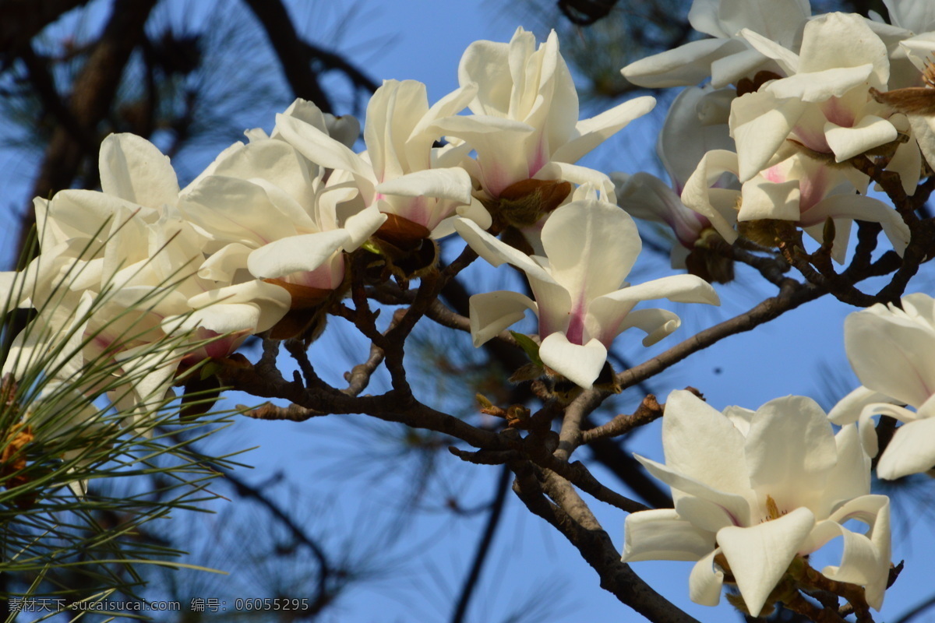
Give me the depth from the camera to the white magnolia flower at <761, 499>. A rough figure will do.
60 cm.
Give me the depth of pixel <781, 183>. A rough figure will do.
73 cm.
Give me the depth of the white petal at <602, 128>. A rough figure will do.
69 cm.
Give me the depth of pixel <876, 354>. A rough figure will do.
58 cm.
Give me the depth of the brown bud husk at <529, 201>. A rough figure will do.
67 cm.
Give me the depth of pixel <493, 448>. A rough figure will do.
70 cm.
